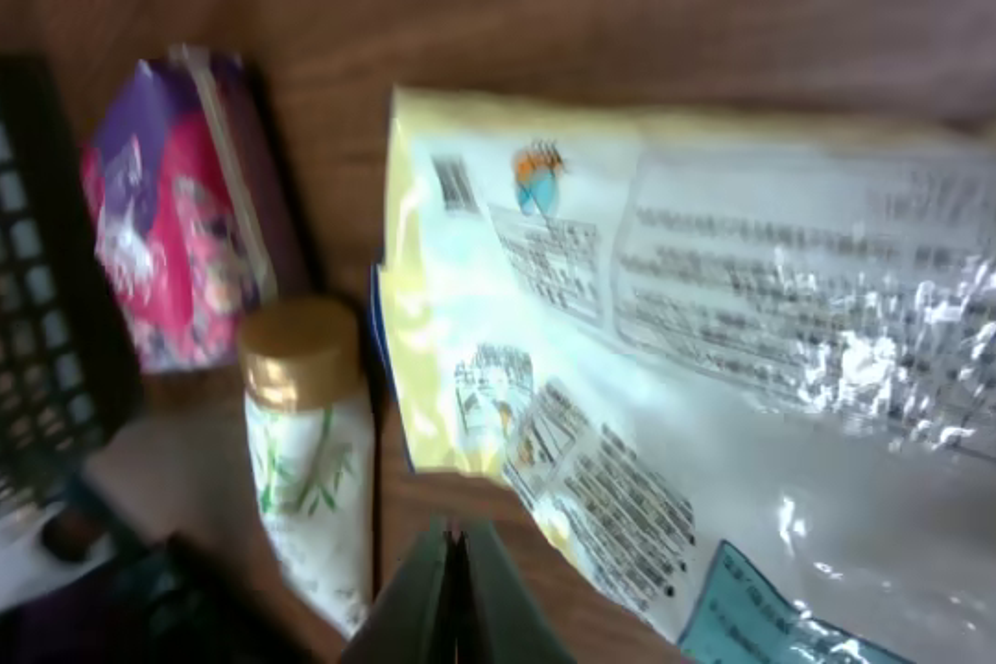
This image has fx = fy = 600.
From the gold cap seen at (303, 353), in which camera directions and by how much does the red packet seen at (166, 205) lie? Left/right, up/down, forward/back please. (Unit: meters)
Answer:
0.058 to the left / 0.059 up / 0.012 forward
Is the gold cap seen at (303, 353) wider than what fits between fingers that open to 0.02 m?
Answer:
yes
